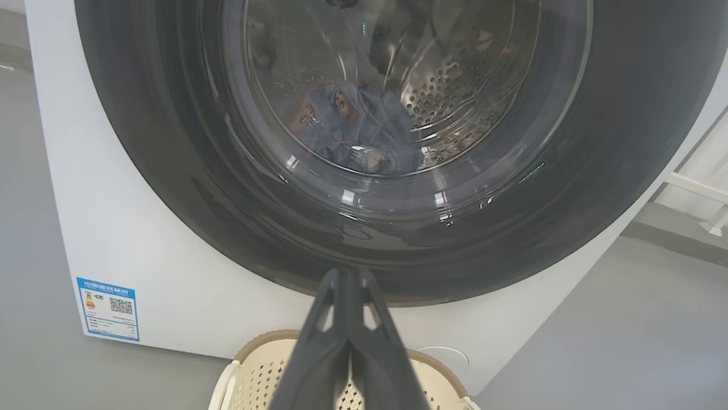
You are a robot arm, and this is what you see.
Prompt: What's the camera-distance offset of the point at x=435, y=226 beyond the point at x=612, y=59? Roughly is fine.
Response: 9 centimetres

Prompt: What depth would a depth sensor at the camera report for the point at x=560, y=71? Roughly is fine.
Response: 32 centimetres

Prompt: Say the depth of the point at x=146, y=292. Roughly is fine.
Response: 46 centimetres

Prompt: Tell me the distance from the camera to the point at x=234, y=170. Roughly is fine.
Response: 34 centimetres

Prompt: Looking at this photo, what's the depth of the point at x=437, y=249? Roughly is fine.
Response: 39 centimetres

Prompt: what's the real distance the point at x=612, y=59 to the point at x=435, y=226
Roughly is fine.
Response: 20 centimetres

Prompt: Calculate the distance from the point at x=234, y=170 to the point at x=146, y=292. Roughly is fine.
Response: 23 centimetres

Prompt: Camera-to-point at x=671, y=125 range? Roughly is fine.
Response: 31 centimetres

